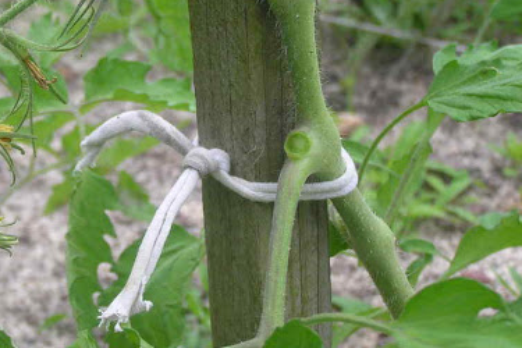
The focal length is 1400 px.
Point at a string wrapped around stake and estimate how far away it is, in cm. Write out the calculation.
Location: (181, 192)
Edges: (100, 312), (345, 151)
Span in pixels = √((345 − 100)² + (312 − 151)²) = 293 px
Physical span ≈ 9.4 cm
Depth = focal length × physical span ÷ span in pixels = 1400 × 9.4 ÷ 293 = 44.9 cm
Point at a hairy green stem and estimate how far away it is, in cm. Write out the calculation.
Location: (281, 242)
Edges: (265, 337), (295, 162)
Span in pixels = √((295 − 265)² + (337 − 162)²) = 178 px
Physical span ≈ 5.2 cm
Depth = focal length × physical span ÷ span in pixels = 1400 × 5.2 ÷ 178 = 40.9 cm
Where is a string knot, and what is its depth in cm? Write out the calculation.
Location: (206, 160)
Edges: (183, 159), (228, 163)
Span in pixels = √((228 − 183)² + (163 − 159)²) = 45 px
Physical span ≈ 1.5 cm
Depth = focal length × physical span ÷ span in pixels = 1400 × 1.5 ÷ 45 = 46.7 cm
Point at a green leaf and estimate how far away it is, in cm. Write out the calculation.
Location: (88, 244)
Edges: (81, 329), (93, 173)
Span in pixels = √((93 − 81)² + (329 − 173)²) = 156 px
Physical span ≈ 6.0 cm
Depth = focal length × physical span ÷ span in pixels = 1400 × 6.0 ÷ 156 = 53.8 cm
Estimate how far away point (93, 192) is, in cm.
54.0
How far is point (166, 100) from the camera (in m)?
0.53
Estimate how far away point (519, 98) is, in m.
0.45
